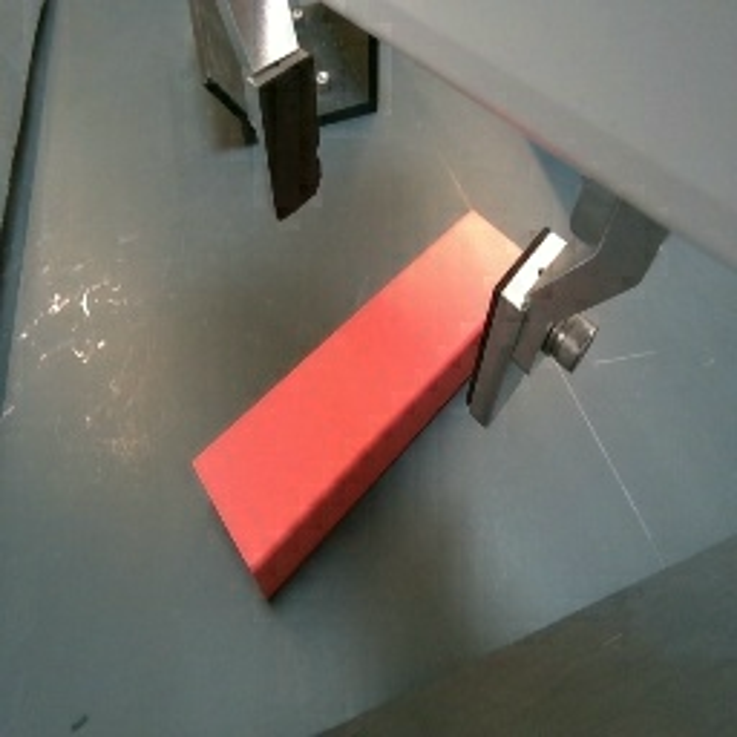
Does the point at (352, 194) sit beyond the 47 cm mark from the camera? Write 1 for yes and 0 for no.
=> 0
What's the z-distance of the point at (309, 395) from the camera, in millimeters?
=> about 167 mm
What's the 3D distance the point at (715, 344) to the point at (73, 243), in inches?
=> about 12.9 in
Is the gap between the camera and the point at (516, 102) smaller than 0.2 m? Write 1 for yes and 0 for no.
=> 1
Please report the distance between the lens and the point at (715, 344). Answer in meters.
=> about 0.205 m
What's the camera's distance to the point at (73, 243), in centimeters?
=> about 24.6 cm
